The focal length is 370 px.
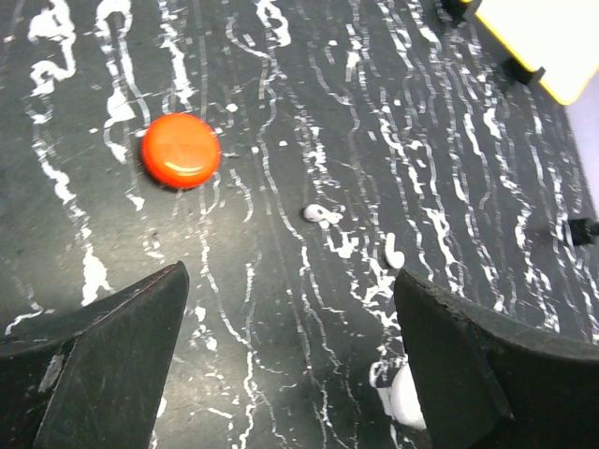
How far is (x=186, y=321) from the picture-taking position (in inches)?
9.37

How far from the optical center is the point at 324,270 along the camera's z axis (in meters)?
0.300

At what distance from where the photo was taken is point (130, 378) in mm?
98

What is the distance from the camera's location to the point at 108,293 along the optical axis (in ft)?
0.712

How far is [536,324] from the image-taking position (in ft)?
1.476

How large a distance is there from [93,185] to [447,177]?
346 mm

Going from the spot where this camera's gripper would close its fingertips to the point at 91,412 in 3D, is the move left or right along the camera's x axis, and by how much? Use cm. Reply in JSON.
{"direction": "left", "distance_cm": 4.2}

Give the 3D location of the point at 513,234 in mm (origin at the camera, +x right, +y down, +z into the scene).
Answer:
(276, 9, 454)

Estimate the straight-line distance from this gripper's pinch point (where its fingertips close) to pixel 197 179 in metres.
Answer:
0.118

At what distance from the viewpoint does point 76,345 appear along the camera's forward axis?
7.4cm

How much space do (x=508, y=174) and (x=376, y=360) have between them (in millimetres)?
319

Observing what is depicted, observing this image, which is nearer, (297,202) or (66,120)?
(66,120)

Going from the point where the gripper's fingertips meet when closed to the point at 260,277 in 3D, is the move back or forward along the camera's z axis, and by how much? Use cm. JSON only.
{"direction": "forward", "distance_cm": 12.1}

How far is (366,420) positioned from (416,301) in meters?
0.226

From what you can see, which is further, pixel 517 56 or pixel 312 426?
pixel 517 56

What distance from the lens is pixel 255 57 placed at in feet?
0.979

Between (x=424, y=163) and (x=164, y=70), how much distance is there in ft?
0.879

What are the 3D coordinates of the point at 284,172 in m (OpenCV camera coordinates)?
(-0.007, -0.044, 0.295)

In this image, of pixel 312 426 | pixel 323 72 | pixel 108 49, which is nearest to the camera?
pixel 108 49

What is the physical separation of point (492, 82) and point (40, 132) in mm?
520

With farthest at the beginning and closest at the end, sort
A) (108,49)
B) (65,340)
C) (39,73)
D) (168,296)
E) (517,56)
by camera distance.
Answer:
(517,56) > (108,49) > (39,73) > (168,296) > (65,340)

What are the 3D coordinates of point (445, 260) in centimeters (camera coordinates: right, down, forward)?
(15.8, 3.5, 37.9)

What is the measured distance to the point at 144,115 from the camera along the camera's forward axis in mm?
245

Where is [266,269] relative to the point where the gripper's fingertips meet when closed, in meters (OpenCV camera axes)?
(-0.018, 0.013, 0.124)

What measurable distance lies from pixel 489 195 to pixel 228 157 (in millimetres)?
331

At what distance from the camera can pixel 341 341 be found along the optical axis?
29.7cm
